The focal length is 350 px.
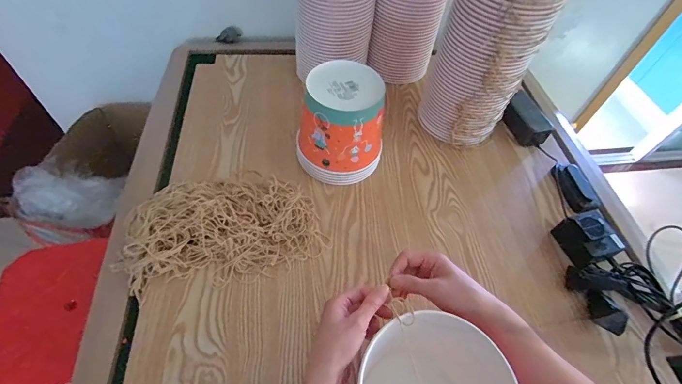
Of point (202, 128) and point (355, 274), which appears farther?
point (202, 128)

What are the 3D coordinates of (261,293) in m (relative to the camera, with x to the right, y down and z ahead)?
(-0.118, 0.151, 0.517)

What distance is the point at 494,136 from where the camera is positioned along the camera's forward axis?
0.748m

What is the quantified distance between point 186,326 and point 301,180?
11.63 inches

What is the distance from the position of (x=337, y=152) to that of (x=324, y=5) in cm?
33.1

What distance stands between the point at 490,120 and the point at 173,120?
2.111 feet

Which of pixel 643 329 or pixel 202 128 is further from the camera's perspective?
pixel 202 128

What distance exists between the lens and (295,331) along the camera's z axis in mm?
493

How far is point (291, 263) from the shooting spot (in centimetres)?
54.6

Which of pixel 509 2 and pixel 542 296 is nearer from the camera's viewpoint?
pixel 509 2

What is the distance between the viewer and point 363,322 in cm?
37.1

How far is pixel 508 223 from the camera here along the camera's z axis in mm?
637

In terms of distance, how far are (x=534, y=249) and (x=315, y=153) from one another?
416 millimetres

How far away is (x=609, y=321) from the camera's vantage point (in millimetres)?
494

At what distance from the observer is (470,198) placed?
0.660 m

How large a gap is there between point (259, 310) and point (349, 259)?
0.159 m

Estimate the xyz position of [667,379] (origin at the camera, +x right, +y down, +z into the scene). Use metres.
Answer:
(0.469, 0.270, 0.499)

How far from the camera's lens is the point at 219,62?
2.726ft

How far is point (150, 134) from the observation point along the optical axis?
700 millimetres

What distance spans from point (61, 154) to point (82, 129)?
97 mm

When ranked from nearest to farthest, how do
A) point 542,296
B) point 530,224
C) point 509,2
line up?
point 509,2, point 542,296, point 530,224

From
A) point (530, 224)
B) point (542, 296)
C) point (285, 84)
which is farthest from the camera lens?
point (285, 84)

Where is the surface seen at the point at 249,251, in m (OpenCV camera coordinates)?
(-0.143, 0.093, 0.542)
